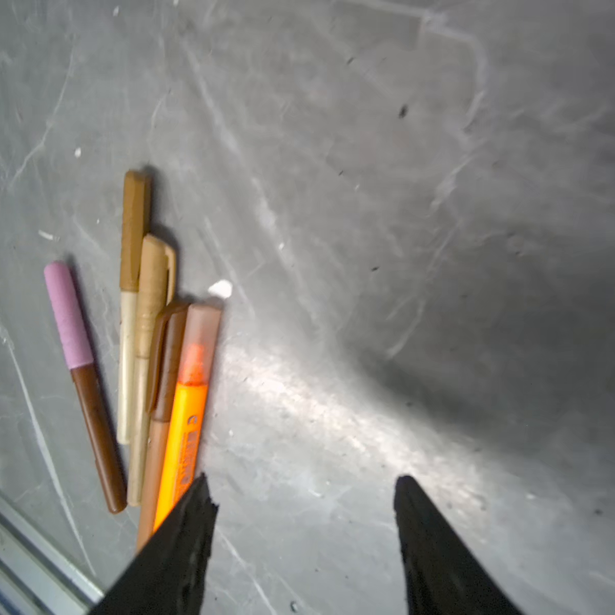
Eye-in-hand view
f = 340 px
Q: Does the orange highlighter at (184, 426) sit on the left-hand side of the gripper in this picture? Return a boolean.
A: True
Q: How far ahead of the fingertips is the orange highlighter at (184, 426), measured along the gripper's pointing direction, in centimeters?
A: The orange highlighter at (184, 426): 6.3 cm.
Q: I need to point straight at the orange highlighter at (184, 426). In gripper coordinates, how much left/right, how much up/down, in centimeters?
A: Move 5.5 cm left and 4.2 cm down.
